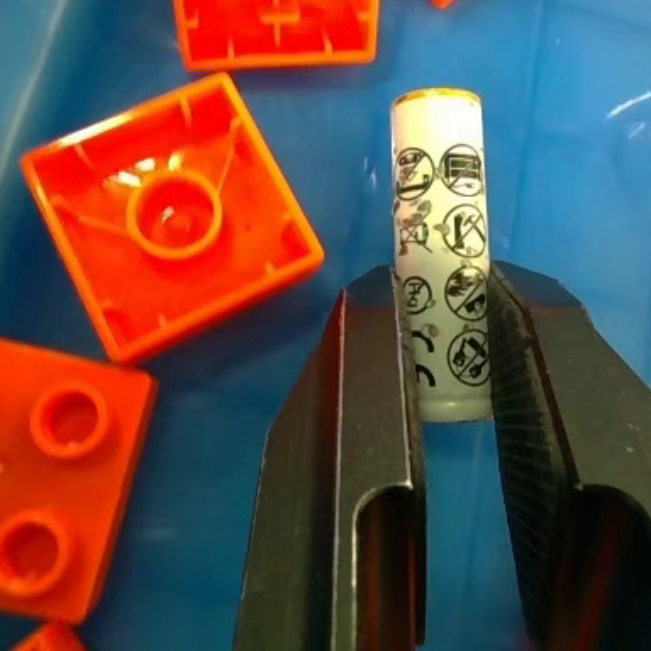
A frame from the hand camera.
Work out how long the silvery battery located at (x=439, y=185) is.
Answer:
Roughly 5.1 cm.
How much is the width of the silvery battery located at (x=439, y=185)?
Answer:
It's about 1.4 cm across.
Report the depth value at the silvery battery located at (x=439, y=185).
Answer:
About 10.2 cm.
